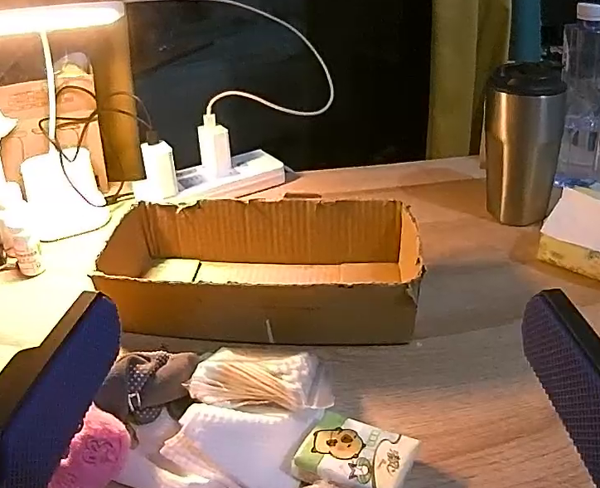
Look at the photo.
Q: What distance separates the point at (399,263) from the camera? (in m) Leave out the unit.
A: 0.490
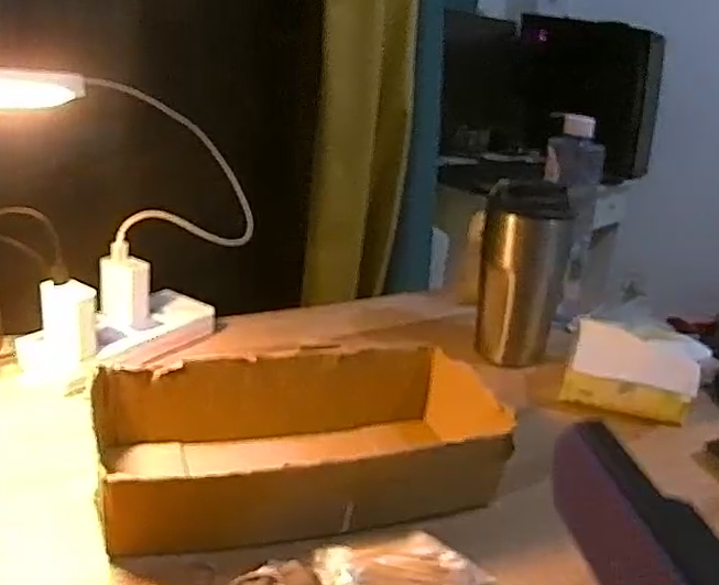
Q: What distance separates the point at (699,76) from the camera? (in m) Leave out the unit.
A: 1.955
